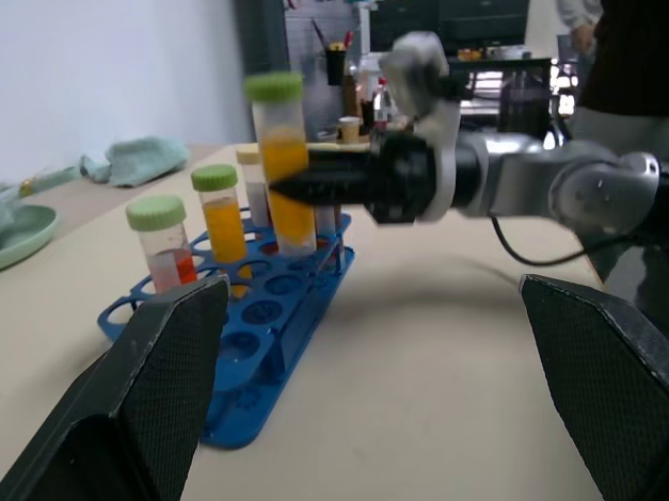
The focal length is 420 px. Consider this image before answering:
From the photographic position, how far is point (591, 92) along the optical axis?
39.42 inches

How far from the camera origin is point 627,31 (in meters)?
0.942

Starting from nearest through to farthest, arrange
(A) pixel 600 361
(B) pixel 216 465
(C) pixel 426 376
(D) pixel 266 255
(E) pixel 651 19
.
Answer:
(A) pixel 600 361, (B) pixel 216 465, (C) pixel 426 376, (D) pixel 266 255, (E) pixel 651 19

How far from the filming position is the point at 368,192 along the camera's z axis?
277 millimetres

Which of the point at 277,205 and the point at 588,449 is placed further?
the point at 277,205

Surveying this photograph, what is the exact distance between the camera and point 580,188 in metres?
0.283

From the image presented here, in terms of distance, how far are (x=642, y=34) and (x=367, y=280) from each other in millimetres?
971

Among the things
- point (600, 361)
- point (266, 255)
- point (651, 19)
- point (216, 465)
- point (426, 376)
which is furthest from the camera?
point (651, 19)

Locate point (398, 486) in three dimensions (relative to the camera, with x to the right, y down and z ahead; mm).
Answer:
(33, 121, 212)

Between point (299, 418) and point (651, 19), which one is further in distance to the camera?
point (651, 19)

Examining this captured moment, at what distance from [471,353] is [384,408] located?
7.9cm

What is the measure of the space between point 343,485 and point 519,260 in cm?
27.1

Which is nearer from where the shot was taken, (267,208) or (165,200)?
(165,200)

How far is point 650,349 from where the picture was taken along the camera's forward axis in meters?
0.063

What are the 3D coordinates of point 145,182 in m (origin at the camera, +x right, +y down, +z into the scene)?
(-0.332, -0.119, 0.737)

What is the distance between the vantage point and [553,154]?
0.294 metres

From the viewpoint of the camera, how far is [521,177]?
29.5 centimetres

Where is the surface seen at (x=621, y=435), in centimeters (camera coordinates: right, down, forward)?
(4.6, 3.0, 6.6)

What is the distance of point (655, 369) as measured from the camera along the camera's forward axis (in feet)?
0.197

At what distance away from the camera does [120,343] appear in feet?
0.219

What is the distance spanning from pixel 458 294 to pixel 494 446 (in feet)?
0.489

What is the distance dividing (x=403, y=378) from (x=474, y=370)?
0.158 ft

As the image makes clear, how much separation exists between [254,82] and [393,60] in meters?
0.089
